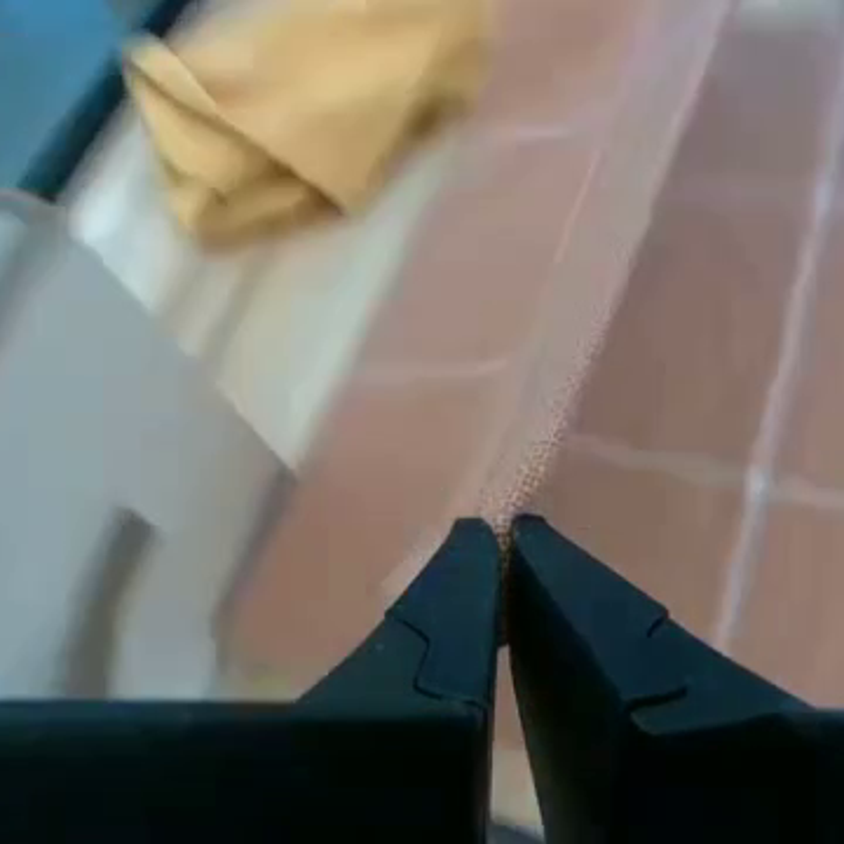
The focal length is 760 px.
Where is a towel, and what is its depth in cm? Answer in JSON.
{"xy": [291, 94], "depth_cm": 49.2}
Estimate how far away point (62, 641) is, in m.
0.265
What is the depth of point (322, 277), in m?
0.472
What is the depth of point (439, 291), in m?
0.445
